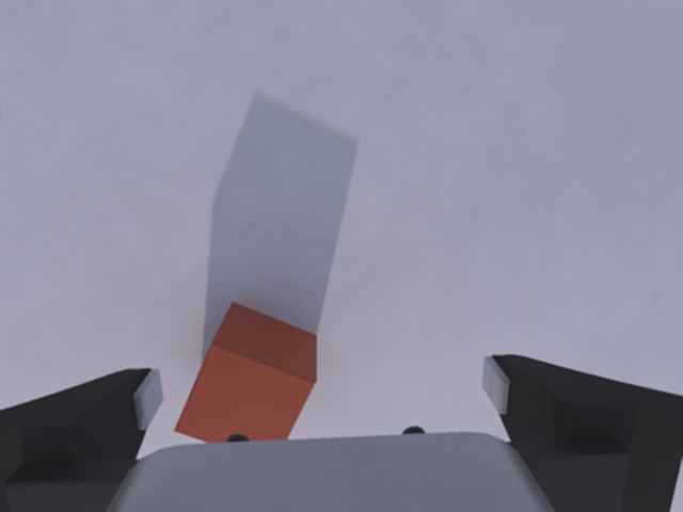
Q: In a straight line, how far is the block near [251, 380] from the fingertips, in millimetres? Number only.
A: 82
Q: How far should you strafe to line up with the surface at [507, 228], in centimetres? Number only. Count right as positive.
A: 10.3
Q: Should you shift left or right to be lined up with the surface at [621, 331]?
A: right
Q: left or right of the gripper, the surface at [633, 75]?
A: right
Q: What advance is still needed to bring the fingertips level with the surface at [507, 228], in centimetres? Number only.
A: 11.6
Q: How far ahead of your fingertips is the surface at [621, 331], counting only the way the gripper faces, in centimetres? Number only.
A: 11.6
